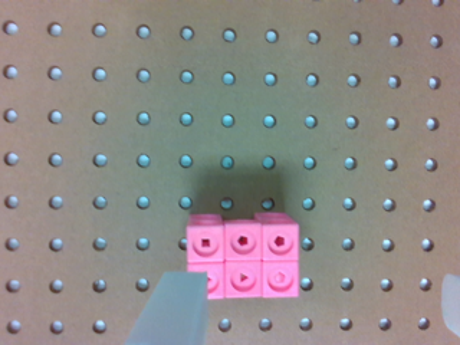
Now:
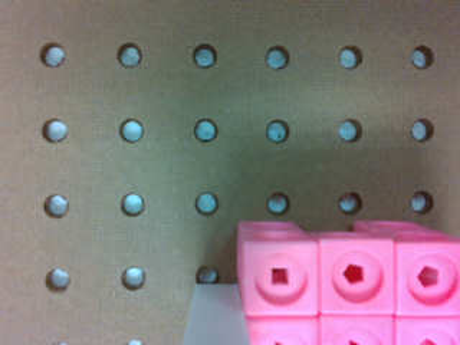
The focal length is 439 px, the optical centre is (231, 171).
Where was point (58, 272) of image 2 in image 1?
[99, 239]
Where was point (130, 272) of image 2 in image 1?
[140, 240]
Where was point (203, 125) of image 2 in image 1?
[184, 157]
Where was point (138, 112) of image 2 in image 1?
[147, 150]
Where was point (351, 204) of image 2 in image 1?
[269, 204]
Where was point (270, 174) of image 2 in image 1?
[222, 187]
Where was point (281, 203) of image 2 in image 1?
[228, 203]
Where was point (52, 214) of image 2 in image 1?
[97, 207]
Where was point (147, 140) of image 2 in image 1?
[152, 166]
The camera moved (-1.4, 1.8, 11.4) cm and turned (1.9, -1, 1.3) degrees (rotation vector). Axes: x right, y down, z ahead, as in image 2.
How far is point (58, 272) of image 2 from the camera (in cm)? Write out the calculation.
Match in image 1: (99, 239)
Lens distortion: small
With the camera's turn undone = (99, 239) rotated by (-1.9, 1, -1.3) degrees = (108, 257)
Shift in x = 108 - 58 = 50 px
Pixels from centre = 108 - 231 = -123 px
Depth = (focal length * move right - pixels from centre * move ahead) / shift = (439 * (-1.4) - (-123) * 11.4) / 50 = (-614.6 - (-1402.2)) / 50 = 787.6 / 50 = 15.8 cm
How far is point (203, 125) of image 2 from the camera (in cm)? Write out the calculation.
Match in image 1: (184, 157)
Lens distortion: small
With the camera's turn undone = (184, 157) rotated by (-1.9, 1, -1.3) degrees = (192, 173)
Shift in y = 173 - 125 = 48 px
Pixels from centre = 173 - 171 = 2 px
Depth = (focal length * move down - pixels from centre * move ahead) / shift = (439 * 1.8 - 2 * 11.4) / 48 = (790.2 - 22.8) / 48 = 767.4 / 48 = 16.0 cm
